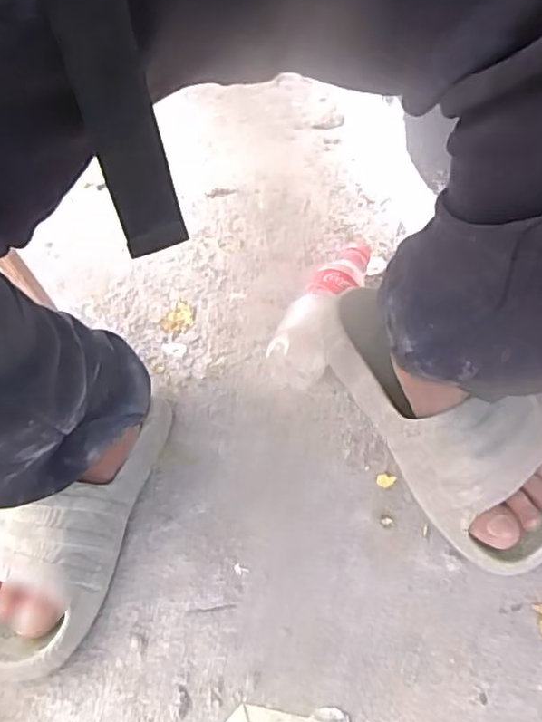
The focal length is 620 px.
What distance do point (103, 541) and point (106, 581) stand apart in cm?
2.8

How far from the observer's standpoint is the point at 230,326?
641mm

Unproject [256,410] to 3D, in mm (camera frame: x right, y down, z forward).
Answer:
(-12, 45, 555)

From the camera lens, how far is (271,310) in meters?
0.66

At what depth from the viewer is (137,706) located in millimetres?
390

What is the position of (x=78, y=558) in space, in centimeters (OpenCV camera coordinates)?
(-13.1, 13.5, 42.5)

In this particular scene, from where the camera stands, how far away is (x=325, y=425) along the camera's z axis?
53.8 centimetres

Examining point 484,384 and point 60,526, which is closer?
point 484,384

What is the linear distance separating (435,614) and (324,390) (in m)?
0.22

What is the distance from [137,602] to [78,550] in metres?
0.06

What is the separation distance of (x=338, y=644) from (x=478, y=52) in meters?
0.35

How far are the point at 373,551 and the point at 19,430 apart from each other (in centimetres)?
26.3

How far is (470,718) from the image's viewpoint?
362mm

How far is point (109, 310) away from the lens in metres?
0.69

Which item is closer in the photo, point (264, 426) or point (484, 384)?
point (484, 384)

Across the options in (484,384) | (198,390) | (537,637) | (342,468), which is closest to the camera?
(484,384)

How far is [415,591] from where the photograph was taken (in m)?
0.42

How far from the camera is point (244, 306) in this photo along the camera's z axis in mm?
662

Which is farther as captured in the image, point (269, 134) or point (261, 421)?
point (269, 134)

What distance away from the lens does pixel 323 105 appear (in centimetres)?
104.5

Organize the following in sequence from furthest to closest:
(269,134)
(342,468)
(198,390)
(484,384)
(269,134) → (198,390) → (342,468) → (484,384)

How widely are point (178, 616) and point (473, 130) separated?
0.36 m

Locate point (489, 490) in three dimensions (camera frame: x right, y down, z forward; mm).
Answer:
(148, 87, 412)
